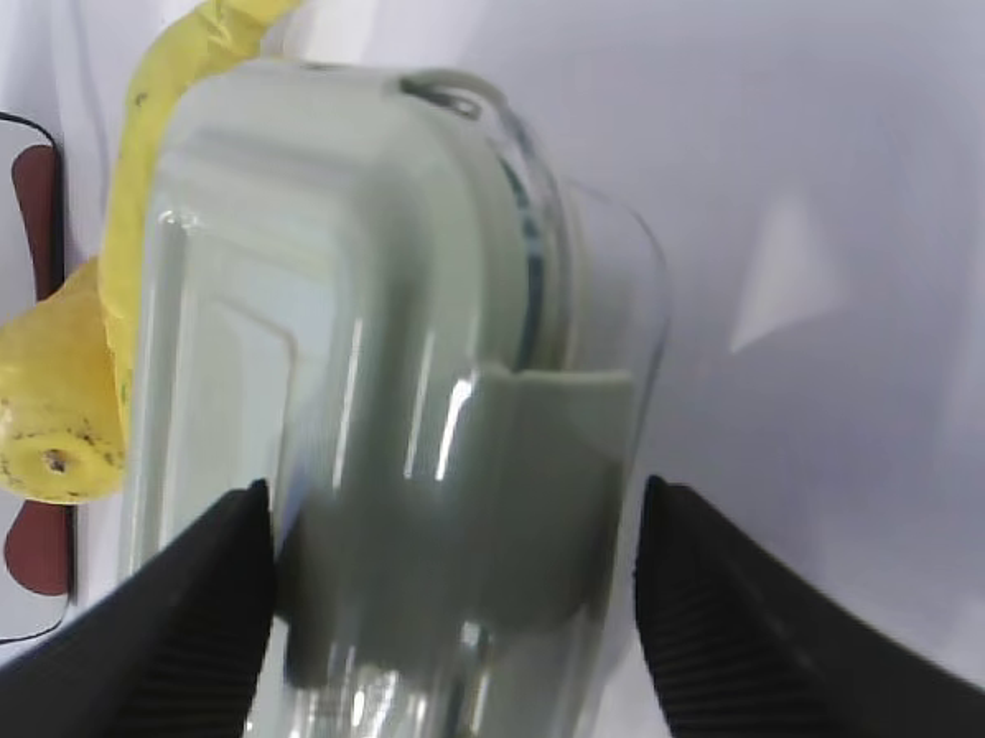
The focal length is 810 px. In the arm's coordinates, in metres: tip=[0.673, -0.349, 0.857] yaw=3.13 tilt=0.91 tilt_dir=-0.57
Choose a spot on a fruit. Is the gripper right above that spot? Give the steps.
Fruit: at (35, 424)
Going straight down, the gripper lands at: (453, 534)
Gap right in the picture: about -0.182 m
Gap up in the picture: about 0.009 m
Picture right, in the arm's axes = (cos(yaw), sin(yaw)) = (cos(3.13), sin(3.13)) = (-1.000, 0.012)
Picture up, in the arm's axes = (-sin(yaw), cos(yaw)) = (-0.012, -1.000)
Move = gap right * picture right + gap up * picture up = -0.182 * (-1.000, 0.012) + 0.009 * (-0.012, -1.000) = (0.182, -0.011) m
Goal = tip + move = (0.673, -0.349) + (0.182, -0.011) = (0.855, -0.360) m
Length of the move = sqrt(0.182^2 + (-0.011)^2) = 0.182 m
Lined up (within 0.02 m)? 0.182 >= 0.02, so no
